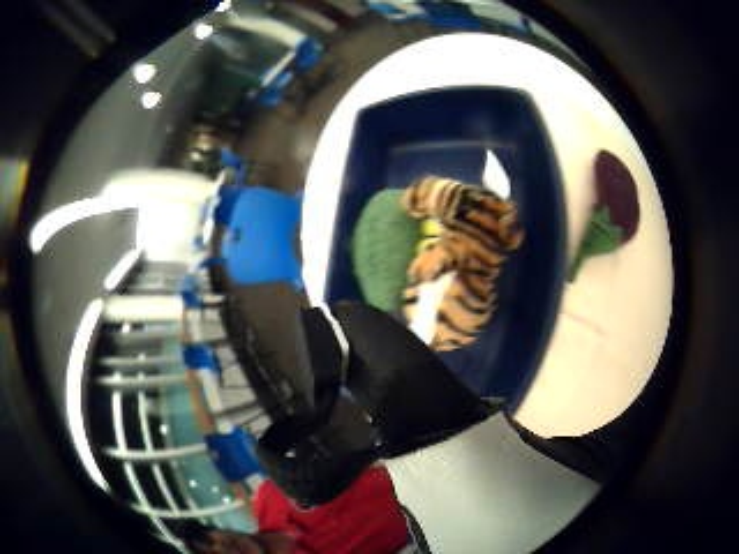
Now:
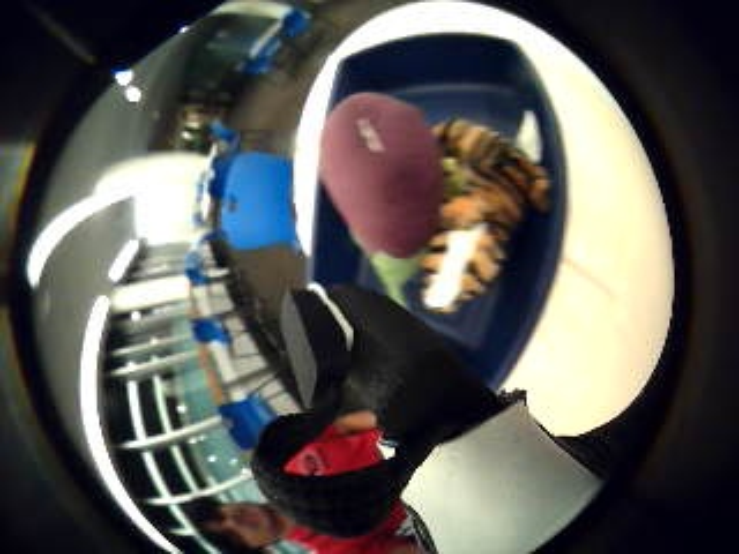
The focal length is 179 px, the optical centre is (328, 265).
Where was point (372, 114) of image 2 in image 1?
moved
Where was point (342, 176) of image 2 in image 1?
moved
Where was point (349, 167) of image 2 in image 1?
moved
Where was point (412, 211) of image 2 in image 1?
moved
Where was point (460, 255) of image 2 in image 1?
moved
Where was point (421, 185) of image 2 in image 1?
moved
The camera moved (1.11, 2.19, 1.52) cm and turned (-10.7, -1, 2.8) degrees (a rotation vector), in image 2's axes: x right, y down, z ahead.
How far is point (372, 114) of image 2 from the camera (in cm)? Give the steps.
In image 1: it moved, so can't triangulate
Estimated depth ~ 10.2 cm
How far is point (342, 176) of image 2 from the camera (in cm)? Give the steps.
In image 1: it moved, so can't triangulate
Estimated depth ~ 13.7 cm
